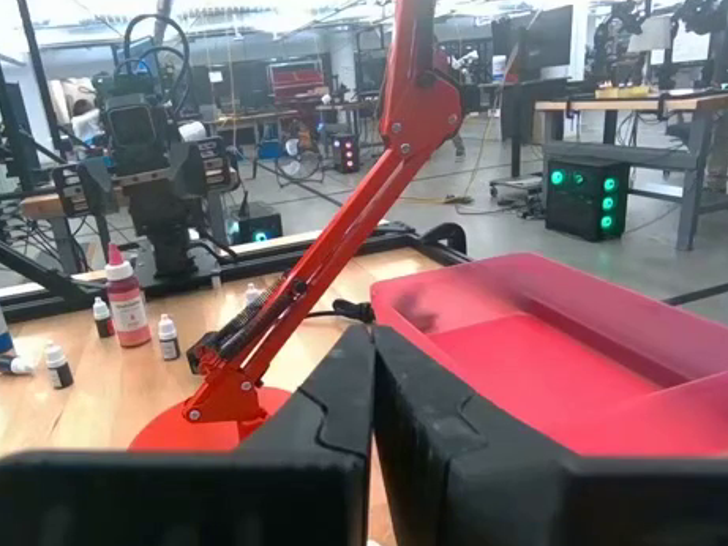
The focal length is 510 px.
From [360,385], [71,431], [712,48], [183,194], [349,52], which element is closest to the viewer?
[360,385]

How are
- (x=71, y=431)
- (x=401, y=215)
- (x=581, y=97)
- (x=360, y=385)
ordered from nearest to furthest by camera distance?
(x=360, y=385) → (x=71, y=431) → (x=581, y=97) → (x=401, y=215)

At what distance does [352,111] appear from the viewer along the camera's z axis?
180.46 inches

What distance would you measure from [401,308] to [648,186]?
3.523 metres

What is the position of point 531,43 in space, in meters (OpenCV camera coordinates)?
(1.144, -1.587, 3.665)

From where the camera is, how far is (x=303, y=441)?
60 mm

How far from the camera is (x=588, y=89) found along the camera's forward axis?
3414 millimetres

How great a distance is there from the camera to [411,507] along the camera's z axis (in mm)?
76

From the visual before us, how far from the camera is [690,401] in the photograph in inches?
12.68

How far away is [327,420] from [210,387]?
0.271 meters

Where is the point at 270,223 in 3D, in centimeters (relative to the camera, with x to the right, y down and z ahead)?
(-47.3, -24.9, 254.7)

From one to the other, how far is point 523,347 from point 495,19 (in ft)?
13.002

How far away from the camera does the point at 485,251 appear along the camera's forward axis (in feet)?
10.259

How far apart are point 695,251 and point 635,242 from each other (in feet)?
0.967

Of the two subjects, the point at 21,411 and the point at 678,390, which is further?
the point at 21,411

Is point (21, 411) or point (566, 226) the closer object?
point (21, 411)

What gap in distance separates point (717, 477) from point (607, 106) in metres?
3.496

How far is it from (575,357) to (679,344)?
8.5cm

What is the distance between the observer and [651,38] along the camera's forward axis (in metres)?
3.086

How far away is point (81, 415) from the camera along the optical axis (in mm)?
431

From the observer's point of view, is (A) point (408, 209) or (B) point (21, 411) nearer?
(B) point (21, 411)

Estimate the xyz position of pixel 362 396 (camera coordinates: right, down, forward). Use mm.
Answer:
(0, 18, 74)

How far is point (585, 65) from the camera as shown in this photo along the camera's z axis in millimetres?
3476
